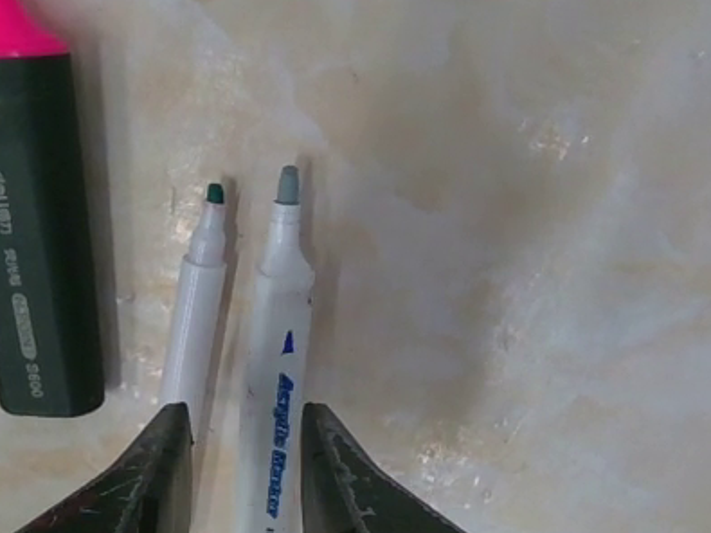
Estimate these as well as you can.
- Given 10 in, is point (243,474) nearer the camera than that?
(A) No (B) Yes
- (B)
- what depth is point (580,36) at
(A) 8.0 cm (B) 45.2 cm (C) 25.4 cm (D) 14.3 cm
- (D)
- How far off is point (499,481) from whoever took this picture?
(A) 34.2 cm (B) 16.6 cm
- (B)
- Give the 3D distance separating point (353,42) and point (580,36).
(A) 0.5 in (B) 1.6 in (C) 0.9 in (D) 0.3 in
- (B)
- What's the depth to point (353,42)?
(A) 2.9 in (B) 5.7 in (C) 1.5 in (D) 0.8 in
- (B)
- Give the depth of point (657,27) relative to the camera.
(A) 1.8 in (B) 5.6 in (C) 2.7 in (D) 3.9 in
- (B)
